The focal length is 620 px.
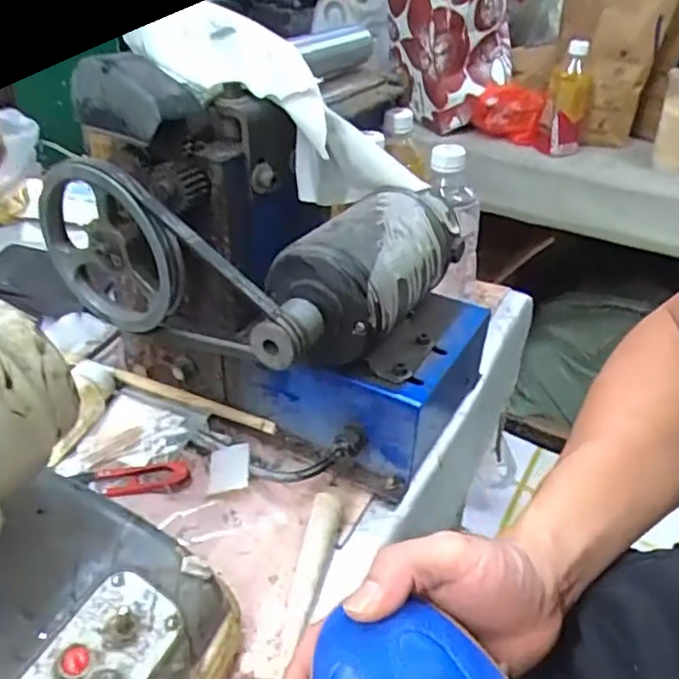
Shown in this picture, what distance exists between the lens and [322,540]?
40.7 centimetres

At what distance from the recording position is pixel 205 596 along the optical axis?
13.43 inches

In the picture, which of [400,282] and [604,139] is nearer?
[400,282]

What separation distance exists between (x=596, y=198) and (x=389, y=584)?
0.965 meters

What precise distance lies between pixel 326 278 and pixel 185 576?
0.193m

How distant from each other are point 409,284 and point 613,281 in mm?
1165

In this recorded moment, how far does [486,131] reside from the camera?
3.737 ft

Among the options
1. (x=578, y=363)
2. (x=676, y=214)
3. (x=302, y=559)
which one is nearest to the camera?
(x=302, y=559)

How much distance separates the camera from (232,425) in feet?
1.660

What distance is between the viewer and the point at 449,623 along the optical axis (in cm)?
29.4

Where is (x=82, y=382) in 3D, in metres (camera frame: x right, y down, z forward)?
(-0.205, 0.034, 0.491)

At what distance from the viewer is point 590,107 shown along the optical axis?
105.9 centimetres

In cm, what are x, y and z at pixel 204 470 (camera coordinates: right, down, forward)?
(-10.2, 9.9, 46.5)

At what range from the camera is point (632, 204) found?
106.6 centimetres

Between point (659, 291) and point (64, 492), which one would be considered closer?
point (64, 492)

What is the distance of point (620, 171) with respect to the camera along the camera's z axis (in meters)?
1.075

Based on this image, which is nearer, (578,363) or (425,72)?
(425,72)

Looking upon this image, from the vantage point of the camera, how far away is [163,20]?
0.453 meters

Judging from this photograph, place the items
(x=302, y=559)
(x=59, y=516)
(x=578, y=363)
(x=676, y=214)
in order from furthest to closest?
(x=578, y=363) → (x=676, y=214) → (x=302, y=559) → (x=59, y=516)

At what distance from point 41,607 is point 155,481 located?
5.65 inches

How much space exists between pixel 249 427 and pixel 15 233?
1.454 ft

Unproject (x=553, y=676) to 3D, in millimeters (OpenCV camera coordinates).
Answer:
(121, 190, 347)

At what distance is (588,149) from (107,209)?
96.2 cm
